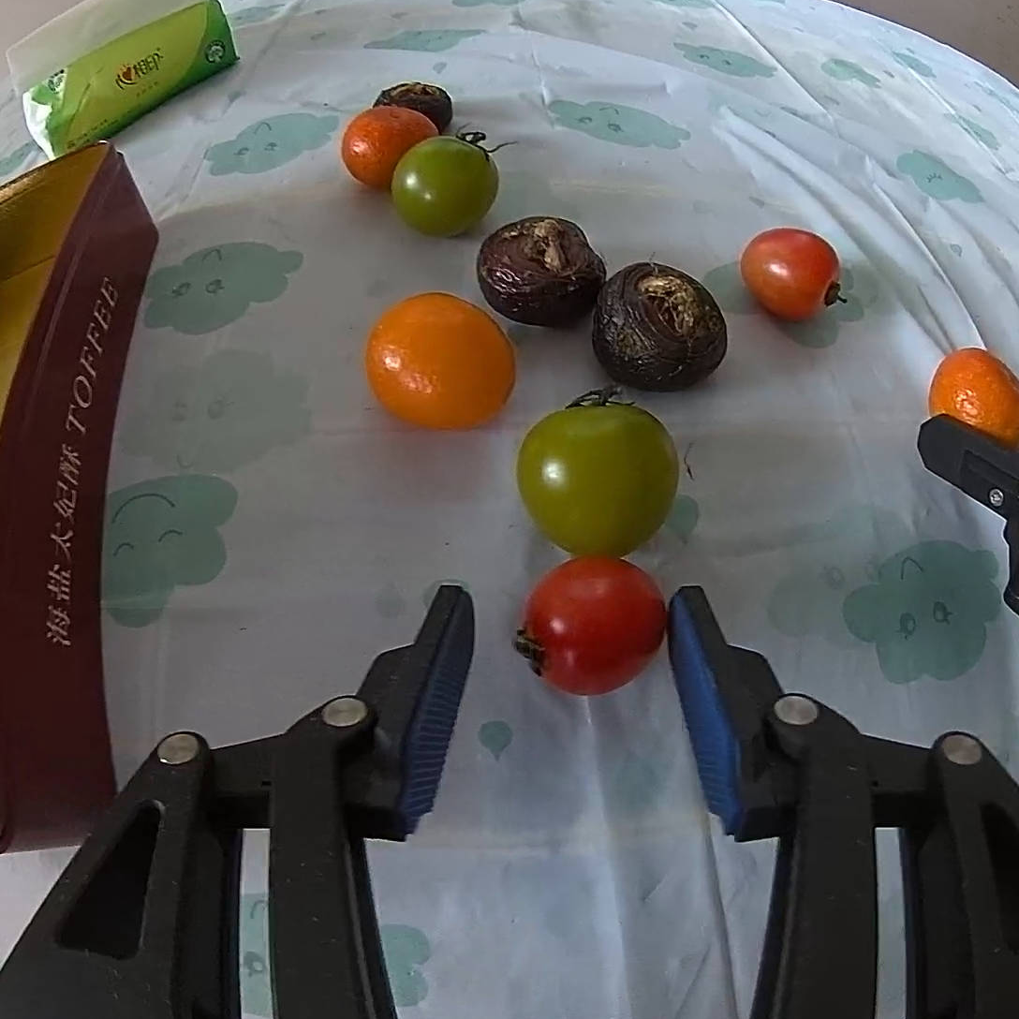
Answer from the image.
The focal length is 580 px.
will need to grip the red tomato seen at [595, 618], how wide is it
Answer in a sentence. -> A gripper closing on the red tomato seen at [595, 618] needs an opening of about 0.028 m.
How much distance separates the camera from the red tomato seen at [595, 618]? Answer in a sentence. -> The red tomato seen at [595, 618] has a depth from the camera of 0.110 m.
